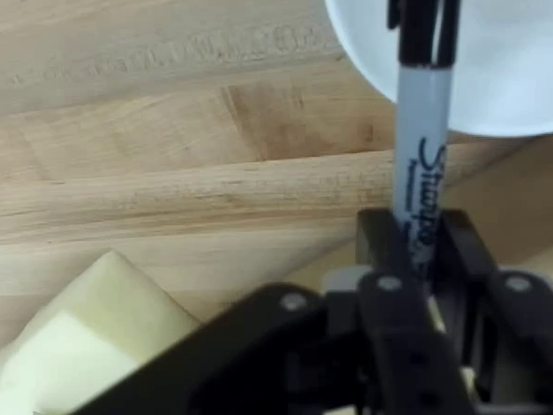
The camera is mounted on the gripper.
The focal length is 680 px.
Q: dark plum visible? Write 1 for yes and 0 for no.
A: 0
Q: Compute the depth of the table located at (276, 117) in camera coordinates. [centimetres] A rough figure will do. Use a full sentence.
A: From the lens, the table located at (276, 117) is about 32 cm away.
